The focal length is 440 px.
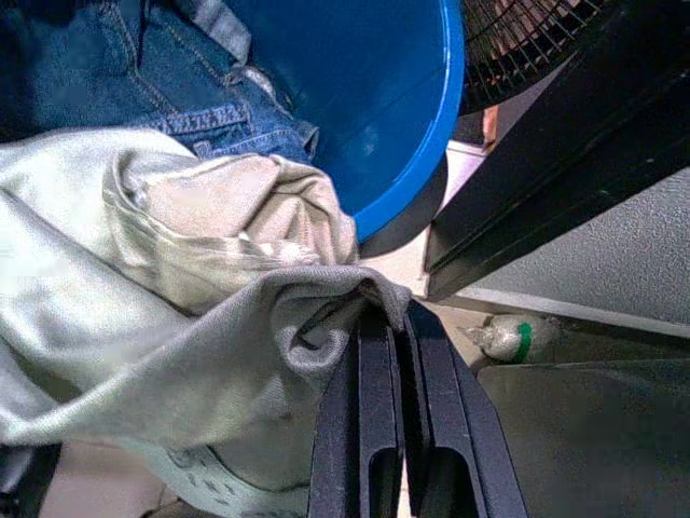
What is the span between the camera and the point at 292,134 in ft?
1.262

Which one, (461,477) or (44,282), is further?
(44,282)

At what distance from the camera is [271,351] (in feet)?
0.349

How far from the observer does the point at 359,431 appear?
0.071 m

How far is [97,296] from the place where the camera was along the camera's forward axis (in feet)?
0.401

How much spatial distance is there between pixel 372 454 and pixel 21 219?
0.444 ft

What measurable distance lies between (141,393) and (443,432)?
0.075 m

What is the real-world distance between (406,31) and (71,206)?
0.804 feet

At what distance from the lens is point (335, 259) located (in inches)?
5.22

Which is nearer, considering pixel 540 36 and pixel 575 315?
pixel 540 36

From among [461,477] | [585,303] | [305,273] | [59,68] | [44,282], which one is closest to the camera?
[461,477]

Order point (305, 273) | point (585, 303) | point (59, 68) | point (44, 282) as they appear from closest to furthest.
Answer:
point (305, 273) < point (44, 282) < point (59, 68) < point (585, 303)

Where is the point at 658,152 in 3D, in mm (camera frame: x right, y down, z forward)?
(188, -61, 261)

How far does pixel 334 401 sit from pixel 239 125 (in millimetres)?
327

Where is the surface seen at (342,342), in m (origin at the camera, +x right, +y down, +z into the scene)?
(0.000, 0.020, 0.098)

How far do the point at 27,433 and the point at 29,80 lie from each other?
10.77 inches

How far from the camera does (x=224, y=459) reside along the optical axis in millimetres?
139

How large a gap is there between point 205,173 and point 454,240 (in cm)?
50.4

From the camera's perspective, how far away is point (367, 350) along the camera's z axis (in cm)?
8.5

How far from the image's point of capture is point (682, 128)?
24.5cm

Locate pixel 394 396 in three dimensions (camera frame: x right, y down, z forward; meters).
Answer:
(0.009, 0.025, 0.077)

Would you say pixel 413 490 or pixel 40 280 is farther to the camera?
pixel 40 280

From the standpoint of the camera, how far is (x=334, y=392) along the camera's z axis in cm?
7.8
